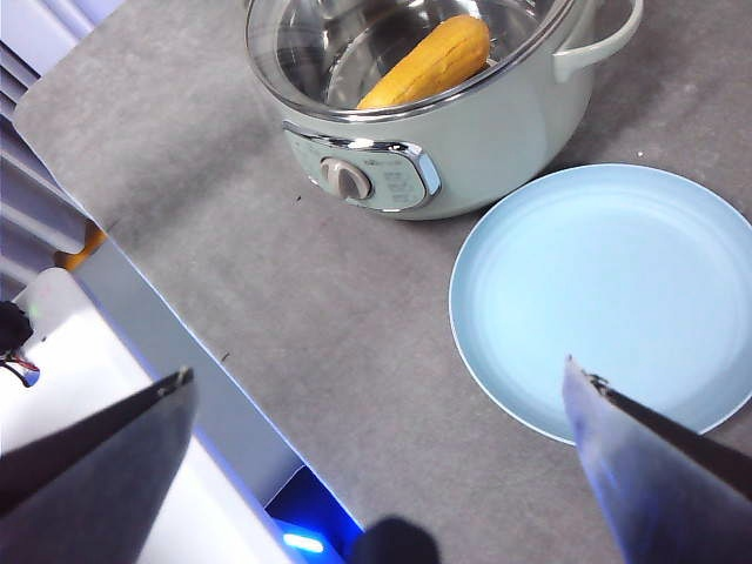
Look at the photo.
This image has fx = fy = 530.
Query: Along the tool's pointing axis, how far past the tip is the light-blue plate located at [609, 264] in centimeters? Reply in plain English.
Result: Looks like 23.4 centimetres.
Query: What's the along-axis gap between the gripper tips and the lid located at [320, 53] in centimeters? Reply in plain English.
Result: Still 35.8 centimetres.
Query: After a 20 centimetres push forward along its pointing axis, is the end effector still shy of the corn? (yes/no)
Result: yes
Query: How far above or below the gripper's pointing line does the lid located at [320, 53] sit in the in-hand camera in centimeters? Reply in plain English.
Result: It's 8.8 centimetres up.
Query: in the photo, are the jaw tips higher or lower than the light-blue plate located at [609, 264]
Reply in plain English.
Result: In the photo, the jaw tips appear lower than the light-blue plate located at [609, 264].
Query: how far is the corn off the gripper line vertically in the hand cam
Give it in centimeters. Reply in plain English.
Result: Moving 8.7 centimetres up aligns it.
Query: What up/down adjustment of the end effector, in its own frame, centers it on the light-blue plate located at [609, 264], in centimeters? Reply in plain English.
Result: Shift 5.2 centimetres down.
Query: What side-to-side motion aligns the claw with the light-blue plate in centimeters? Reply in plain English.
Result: It comes to 15.7 centimetres right.
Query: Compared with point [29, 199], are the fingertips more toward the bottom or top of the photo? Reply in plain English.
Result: The fingertips are nearer the bottom of the photo than point [29, 199].
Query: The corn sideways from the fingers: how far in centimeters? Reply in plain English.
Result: 5.1 centimetres right, more or less.
